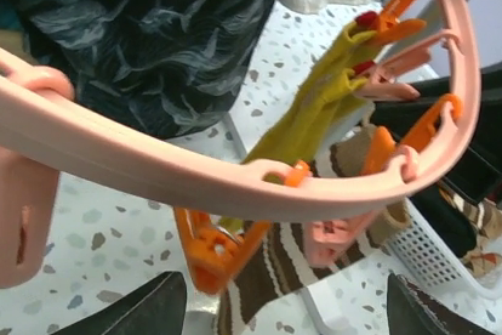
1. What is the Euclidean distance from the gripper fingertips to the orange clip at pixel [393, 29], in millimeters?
186 mm
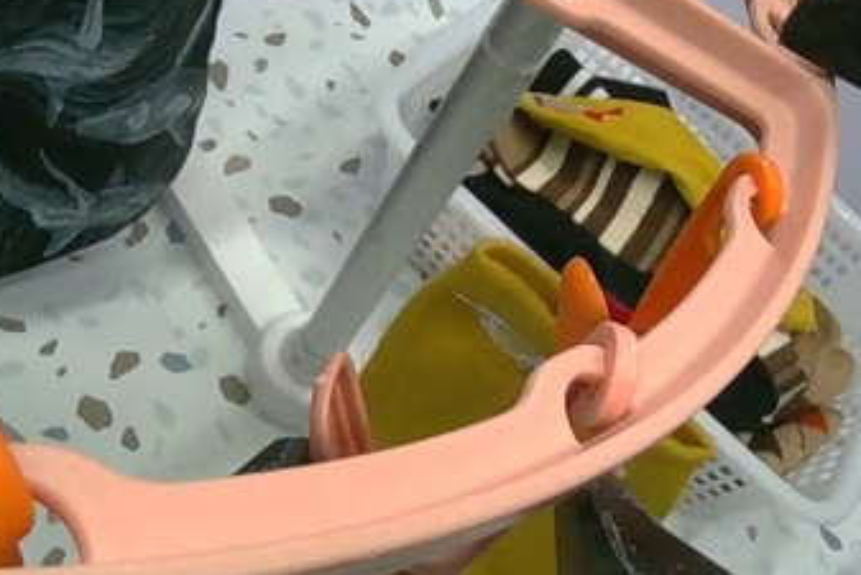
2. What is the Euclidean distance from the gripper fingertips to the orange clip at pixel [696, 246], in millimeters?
51 mm
